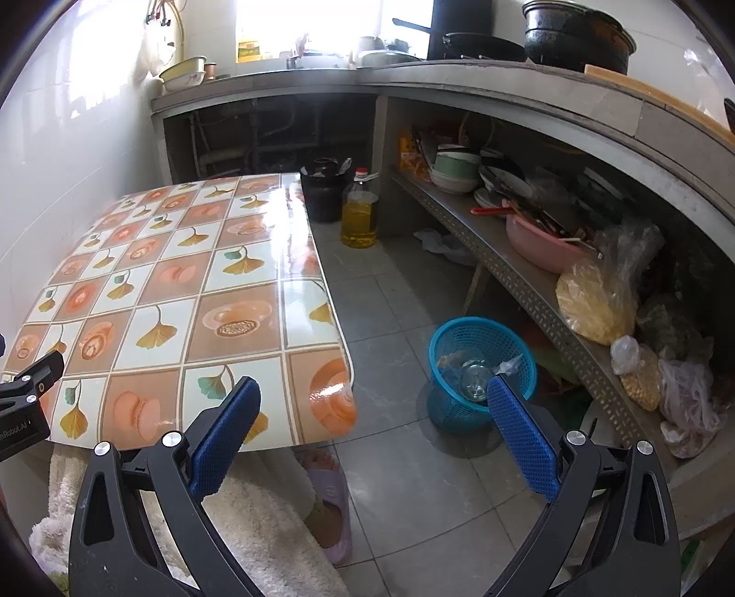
The vector from the pink bowl seen at column 542, row 241 to the blue basket seen at column 483, row 372 has a length of 33.6cm.
For the purple slipper seen at column 331, row 501 versus the low shelf seen at column 528, row 294, the deeper object is the low shelf.
The real-world distance between the grey floor tiles seen at column 395, row 331 and the black bucket seen at column 324, row 188 is approximately 80.2cm.
